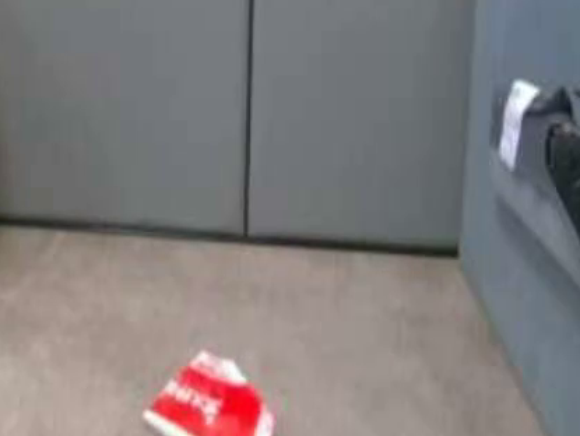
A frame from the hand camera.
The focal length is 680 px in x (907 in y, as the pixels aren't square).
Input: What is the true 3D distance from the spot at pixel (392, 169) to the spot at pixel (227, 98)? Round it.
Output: 0.3 meters
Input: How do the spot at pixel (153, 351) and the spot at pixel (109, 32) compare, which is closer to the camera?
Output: the spot at pixel (153, 351)
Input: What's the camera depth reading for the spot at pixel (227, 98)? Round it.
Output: 1.3 meters
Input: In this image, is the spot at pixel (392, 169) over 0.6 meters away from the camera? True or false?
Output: true
